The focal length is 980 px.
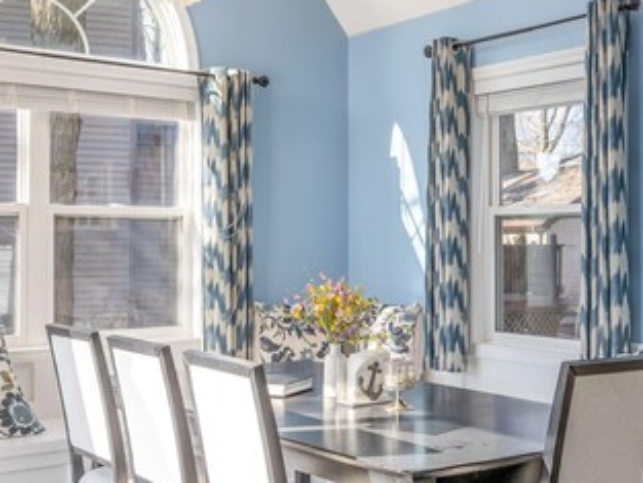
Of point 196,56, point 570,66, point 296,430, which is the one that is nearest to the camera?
point 296,430

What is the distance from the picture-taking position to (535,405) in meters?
3.12

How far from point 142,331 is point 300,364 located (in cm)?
133

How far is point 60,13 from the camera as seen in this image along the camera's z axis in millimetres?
4798

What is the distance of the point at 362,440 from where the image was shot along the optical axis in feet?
8.61

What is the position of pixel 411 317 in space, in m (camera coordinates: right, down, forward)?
(0.46, 0.39, 4.98)

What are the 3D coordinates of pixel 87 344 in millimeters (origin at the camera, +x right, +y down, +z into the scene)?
(-760, 337, 3294)

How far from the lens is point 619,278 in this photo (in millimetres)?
3851

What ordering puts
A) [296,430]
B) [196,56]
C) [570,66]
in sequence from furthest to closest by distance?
[196,56]
[570,66]
[296,430]

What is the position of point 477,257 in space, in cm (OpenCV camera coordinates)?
(78, 8, 483)

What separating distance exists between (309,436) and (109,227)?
8.29ft

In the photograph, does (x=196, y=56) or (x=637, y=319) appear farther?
(x=196, y=56)

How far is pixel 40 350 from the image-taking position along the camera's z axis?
4644mm

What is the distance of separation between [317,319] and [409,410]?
42cm

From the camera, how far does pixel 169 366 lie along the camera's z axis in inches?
109

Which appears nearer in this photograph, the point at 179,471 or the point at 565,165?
the point at 179,471

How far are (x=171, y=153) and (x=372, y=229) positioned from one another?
116cm

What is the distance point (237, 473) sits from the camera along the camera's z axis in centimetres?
251

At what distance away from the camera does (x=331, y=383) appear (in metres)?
3.24

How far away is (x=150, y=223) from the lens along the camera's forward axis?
5.07 metres

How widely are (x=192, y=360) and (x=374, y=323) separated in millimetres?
2500

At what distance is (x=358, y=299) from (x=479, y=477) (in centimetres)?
93

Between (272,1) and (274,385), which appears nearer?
(274,385)
